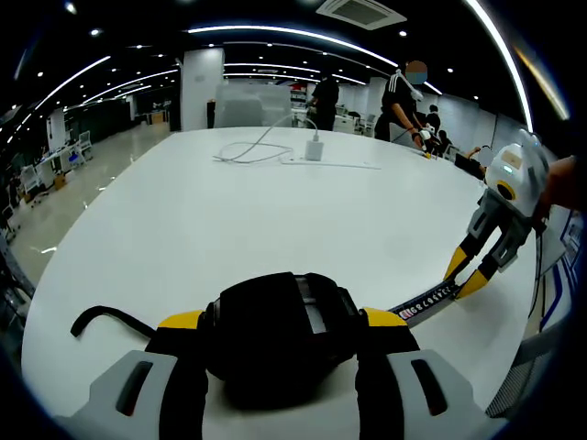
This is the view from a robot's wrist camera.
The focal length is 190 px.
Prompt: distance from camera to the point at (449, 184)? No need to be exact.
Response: approx. 59 centimetres

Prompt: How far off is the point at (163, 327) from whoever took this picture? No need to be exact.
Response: approx. 7 centimetres

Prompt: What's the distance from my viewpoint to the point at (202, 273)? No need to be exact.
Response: approx. 18 centimetres

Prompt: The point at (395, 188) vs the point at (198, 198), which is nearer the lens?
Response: the point at (198, 198)

